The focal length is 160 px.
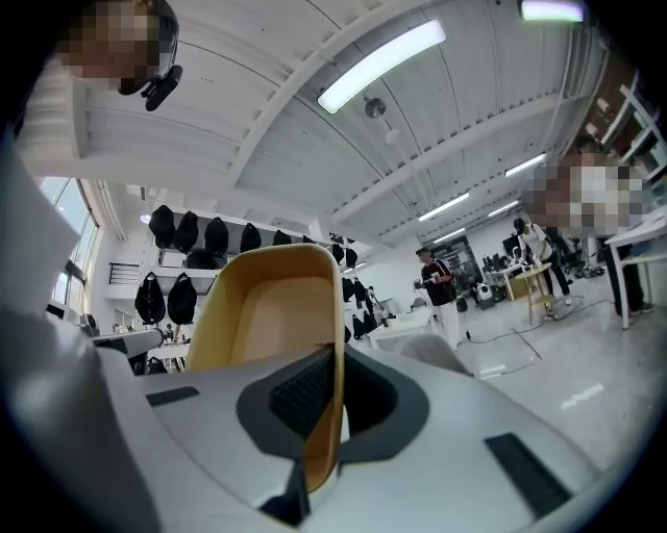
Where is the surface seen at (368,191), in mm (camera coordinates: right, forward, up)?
(548, 2507, 1308)

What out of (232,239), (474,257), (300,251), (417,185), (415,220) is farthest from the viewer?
(474,257)

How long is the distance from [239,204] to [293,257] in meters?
2.130

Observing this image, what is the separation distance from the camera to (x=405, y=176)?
211.2cm

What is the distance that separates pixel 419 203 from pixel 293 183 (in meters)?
2.795

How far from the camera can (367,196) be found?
2.529 metres

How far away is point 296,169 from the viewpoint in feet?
5.999

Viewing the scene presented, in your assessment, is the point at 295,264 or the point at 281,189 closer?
the point at 295,264

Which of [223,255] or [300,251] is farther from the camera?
[223,255]

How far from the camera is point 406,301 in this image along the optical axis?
4555mm

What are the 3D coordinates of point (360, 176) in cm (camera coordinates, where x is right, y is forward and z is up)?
(36.4, 220.5, 139.9)

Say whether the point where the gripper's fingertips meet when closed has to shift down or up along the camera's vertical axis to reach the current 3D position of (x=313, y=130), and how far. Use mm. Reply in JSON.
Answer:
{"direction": "up", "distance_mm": 1537}

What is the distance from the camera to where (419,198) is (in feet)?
9.967

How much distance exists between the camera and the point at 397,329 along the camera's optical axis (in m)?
1.399

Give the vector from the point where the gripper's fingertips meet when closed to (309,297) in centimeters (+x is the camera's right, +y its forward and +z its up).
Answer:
(-2.0, 4.6, 2.3)

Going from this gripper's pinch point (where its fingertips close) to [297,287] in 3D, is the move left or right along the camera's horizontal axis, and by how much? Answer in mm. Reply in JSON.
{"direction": "left", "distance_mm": 33}

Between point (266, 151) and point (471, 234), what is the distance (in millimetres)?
6122

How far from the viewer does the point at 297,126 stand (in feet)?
4.231

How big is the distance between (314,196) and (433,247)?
465.5cm

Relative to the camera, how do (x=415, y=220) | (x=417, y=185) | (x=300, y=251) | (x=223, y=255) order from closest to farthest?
(x=300, y=251) < (x=223, y=255) < (x=417, y=185) < (x=415, y=220)

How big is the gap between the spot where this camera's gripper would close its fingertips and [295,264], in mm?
81

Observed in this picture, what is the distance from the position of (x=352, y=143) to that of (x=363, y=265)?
4077 millimetres

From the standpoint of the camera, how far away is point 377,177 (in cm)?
230.2

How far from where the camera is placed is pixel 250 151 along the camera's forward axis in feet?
4.101

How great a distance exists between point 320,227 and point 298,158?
3.669ft

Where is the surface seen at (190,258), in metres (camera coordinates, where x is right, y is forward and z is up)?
(-0.972, 0.823, 0.058)

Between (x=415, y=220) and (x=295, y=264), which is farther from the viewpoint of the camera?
(x=415, y=220)
